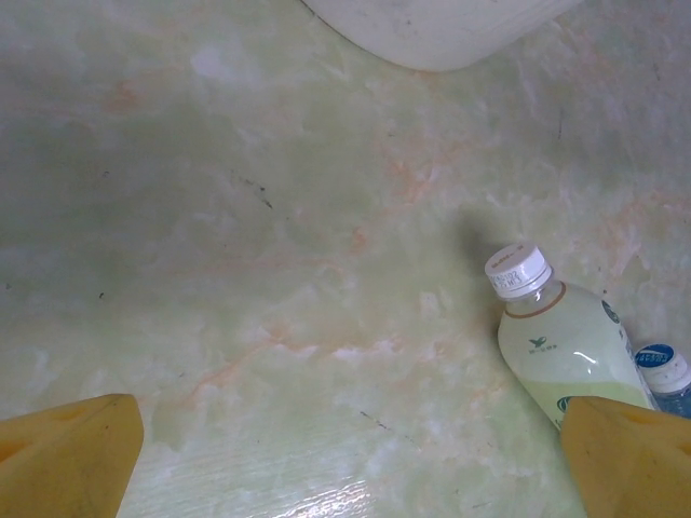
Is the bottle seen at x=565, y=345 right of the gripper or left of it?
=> right
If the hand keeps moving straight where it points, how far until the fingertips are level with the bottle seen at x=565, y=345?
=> approx. 97 mm
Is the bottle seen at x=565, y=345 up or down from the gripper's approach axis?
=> down
